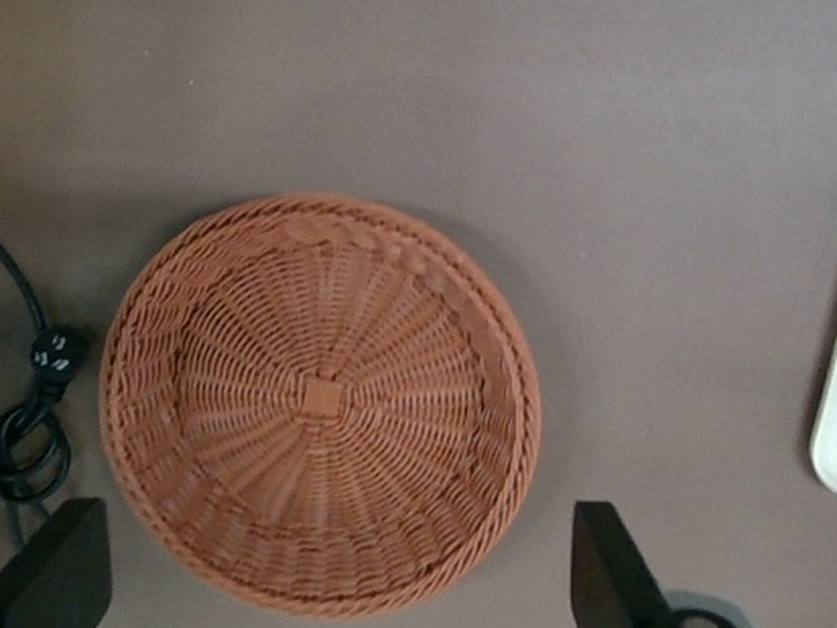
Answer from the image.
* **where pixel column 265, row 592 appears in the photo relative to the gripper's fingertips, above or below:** Below.
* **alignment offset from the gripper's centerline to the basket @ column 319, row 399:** 4.6 centimeters to the left, 11.2 centimeters down.
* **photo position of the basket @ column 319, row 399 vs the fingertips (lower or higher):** Higher.
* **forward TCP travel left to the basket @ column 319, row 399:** 37.8 centimeters.
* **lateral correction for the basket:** Left.
